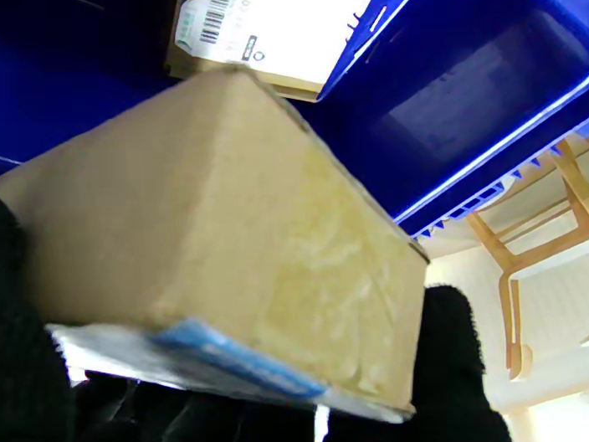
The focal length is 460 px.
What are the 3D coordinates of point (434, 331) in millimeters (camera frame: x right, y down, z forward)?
(34, 27, 114)

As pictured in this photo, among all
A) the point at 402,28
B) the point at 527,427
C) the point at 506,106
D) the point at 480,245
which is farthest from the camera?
the point at 480,245

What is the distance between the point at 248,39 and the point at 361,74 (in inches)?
3.86

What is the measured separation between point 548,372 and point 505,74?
460 millimetres

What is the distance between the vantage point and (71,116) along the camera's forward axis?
8.82 inches

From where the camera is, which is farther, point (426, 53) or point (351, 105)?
point (351, 105)

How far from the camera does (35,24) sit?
0.795 ft

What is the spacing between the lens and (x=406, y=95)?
0.291 m

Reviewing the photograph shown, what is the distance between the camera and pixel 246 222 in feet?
0.221

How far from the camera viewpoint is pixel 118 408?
0.614 feet

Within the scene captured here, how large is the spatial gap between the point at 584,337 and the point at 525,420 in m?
0.119

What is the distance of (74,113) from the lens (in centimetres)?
22.6

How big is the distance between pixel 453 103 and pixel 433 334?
181 mm

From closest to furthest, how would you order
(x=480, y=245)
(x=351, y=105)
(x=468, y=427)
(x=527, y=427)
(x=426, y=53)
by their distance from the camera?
1. (x=468, y=427)
2. (x=426, y=53)
3. (x=351, y=105)
4. (x=527, y=427)
5. (x=480, y=245)

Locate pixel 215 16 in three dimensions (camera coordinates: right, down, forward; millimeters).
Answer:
(-43, -108, 250)

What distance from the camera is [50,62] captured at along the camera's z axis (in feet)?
0.772

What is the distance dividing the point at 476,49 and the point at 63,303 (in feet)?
0.821

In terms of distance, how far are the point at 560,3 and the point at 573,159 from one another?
568 mm

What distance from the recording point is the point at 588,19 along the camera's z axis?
183mm

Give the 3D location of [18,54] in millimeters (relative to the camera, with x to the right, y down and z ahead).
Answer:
(-140, -84, 225)

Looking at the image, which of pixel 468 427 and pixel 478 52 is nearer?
pixel 468 427

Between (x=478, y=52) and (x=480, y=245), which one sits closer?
(x=478, y=52)

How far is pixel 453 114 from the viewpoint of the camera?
260 millimetres
